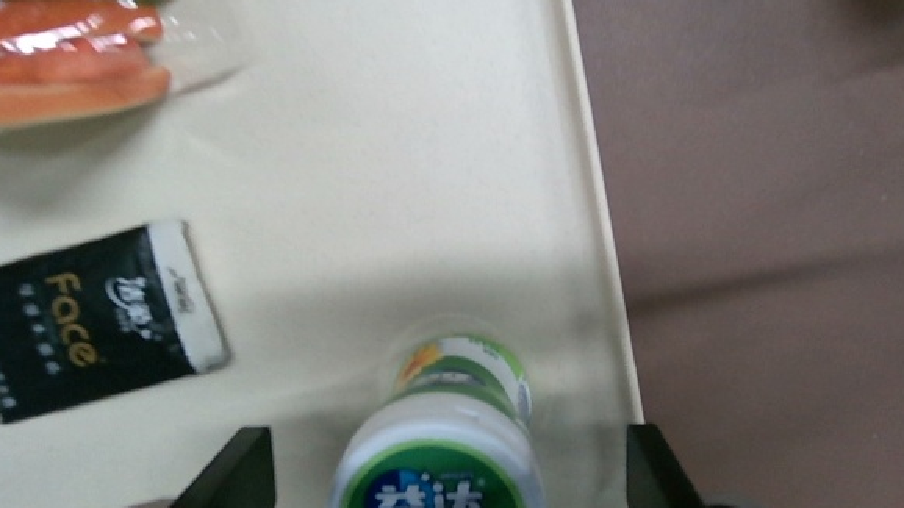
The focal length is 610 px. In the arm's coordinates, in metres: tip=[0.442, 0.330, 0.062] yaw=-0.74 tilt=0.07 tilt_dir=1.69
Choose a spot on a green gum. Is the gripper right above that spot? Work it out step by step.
Green gum: pixel (440, 488)
Where the gripper would land: (455, 431)
Offset right in the image ≈ -0.002 m
Offset up in the image ≈ -0.007 m
Image right, in the arm's axes = (cos(yaw), sin(yaw)) = (cos(-0.74), sin(-0.74)) = (0.738, -0.674)
Image up, in the arm's axes = (-sin(yaw), cos(yaw)) = (0.674, 0.738)
Move = offset right × image right + offset up × image up = -0.002 × (0.738, -0.674) + (-0.007) × (0.674, 0.738) = (-0.006, -0.004) m
Goal = tip + move = (0.442, 0.330) + (-0.006, -0.004) = (0.436, 0.326) m
Length of the move = √((-0.006)² + (-0.004)²) = 0.007 m
Lined up (within 0.02 m)? 0.007 < 0.02, so yes
